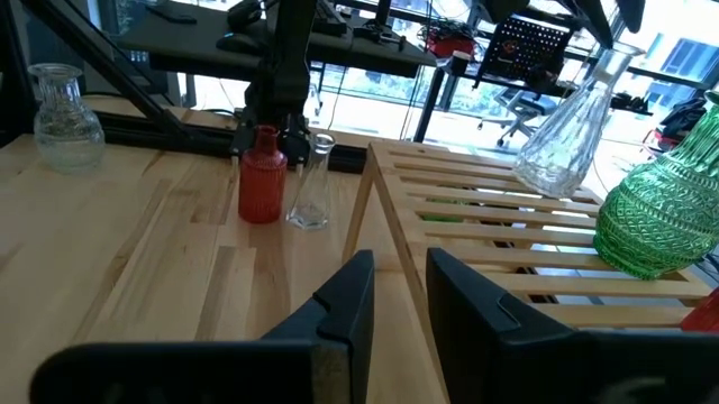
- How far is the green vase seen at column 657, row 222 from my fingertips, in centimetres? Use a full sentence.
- From the fingertips, the distance to the green vase seen at column 657, row 222 comes to 23.9 centimetres.
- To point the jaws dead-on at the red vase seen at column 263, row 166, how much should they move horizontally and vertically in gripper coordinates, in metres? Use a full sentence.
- Aligning the claw with the red vase seen at column 263, row 166 in the tool frame takes 0.141 metres left and 0.064 metres down.
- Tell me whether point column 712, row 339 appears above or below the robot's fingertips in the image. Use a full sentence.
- Point column 712, row 339 appears below the robot's fingertips in the image.
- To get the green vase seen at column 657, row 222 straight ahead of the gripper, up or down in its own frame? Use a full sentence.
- In the gripper frame, the vertical direction toward the green vase seen at column 657, row 222 is down.
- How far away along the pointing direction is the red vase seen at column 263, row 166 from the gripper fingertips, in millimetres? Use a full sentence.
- The approach depth from the fingertips to the red vase seen at column 263, row 166 is about 351 millimetres.
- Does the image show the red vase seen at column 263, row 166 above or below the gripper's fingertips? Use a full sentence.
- The red vase seen at column 263, row 166 appears above the gripper's fingertips in the image.
